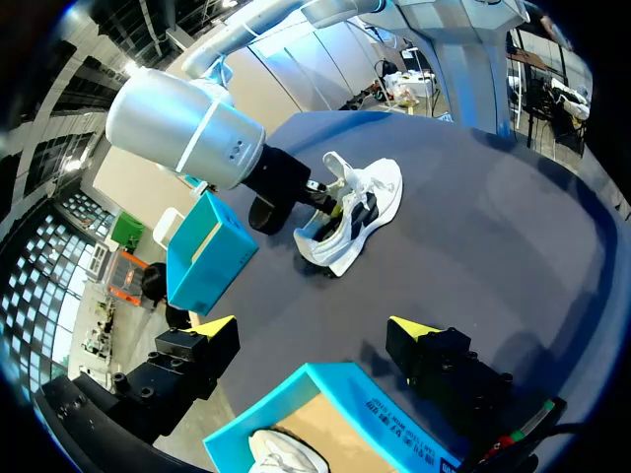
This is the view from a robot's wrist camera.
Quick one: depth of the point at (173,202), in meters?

approx. 2.178 meters

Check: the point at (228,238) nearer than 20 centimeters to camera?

no

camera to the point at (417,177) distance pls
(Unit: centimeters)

approx. 42.0 centimeters

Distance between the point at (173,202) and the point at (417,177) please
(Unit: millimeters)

approx. 2701 millimeters

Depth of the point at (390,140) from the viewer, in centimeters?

approx. 52.7 centimeters

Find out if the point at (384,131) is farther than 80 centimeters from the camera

no

